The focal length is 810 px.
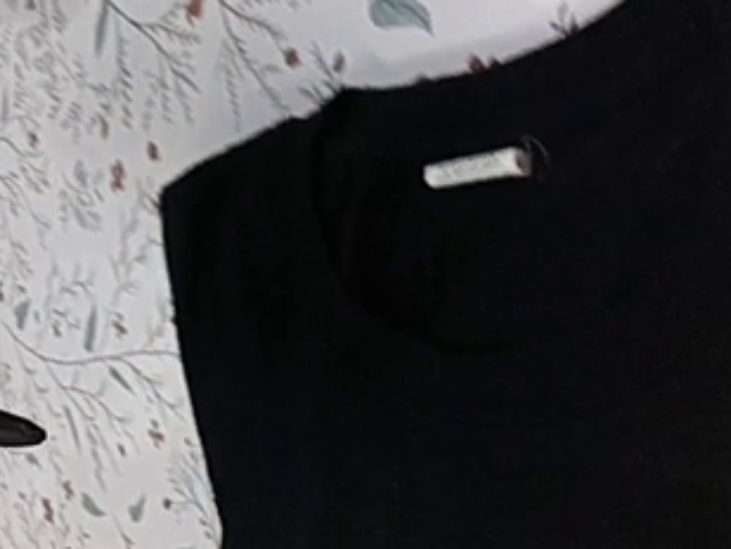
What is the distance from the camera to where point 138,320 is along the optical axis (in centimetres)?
40.1

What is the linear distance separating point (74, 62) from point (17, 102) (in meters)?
0.099

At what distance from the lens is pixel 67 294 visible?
0.462 meters

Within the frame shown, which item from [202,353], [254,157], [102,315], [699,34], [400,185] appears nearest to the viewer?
[699,34]

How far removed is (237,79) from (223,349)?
4.46 inches

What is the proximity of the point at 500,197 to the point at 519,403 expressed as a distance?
5.7 centimetres

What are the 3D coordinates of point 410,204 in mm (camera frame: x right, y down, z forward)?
(14, -21, 246)

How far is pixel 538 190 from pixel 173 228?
17.3 centimetres

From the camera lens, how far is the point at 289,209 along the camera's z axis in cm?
27.5

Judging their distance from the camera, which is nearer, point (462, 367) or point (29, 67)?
point (462, 367)

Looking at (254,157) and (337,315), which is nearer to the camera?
(337,315)

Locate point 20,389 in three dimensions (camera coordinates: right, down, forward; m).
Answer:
(-0.241, 0.084, 0.528)

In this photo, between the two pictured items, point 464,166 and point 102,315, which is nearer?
point 464,166

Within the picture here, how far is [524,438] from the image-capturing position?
8.55 inches

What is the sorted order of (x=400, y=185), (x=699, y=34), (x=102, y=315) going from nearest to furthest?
(x=699, y=34) → (x=400, y=185) → (x=102, y=315)

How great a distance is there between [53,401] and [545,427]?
1.215 ft

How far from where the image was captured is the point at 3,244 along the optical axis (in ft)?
1.776

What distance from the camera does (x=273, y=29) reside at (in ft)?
1.032

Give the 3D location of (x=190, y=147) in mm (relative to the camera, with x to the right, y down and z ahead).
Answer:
(-80, -57, 359)

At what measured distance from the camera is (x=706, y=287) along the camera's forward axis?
0.178 m

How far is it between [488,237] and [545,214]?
0.82 inches

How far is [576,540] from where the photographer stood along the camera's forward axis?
20.7cm

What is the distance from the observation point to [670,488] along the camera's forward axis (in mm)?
188
